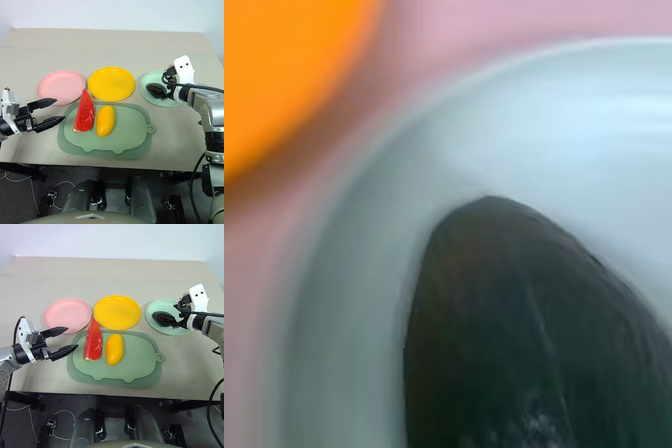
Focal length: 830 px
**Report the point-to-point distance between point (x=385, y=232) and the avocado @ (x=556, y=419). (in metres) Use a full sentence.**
Going straight from point (x=385, y=232) to the avocado @ (x=556, y=419) covers 0.066m.

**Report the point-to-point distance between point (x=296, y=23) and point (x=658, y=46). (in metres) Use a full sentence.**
Going straight from point (x=296, y=23) to point (x=658, y=46) covers 0.101m.

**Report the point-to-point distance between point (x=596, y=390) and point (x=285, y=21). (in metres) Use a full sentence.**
Going straight from point (x=596, y=390) to point (x=285, y=21) covers 0.148m.

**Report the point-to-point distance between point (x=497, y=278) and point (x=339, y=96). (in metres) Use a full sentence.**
Going straight from point (x=497, y=278) to point (x=339, y=96) covers 0.088m.

